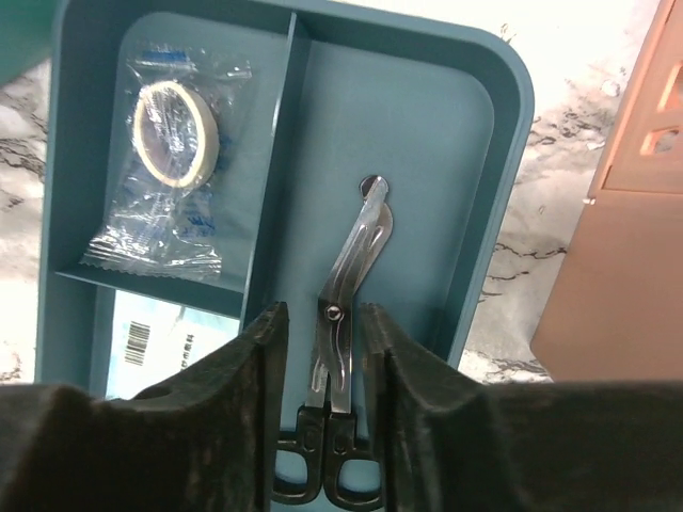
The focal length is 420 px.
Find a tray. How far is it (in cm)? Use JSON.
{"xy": [416, 101], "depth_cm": 15.3}
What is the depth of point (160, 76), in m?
0.158
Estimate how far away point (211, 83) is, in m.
0.158
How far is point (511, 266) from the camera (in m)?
0.161
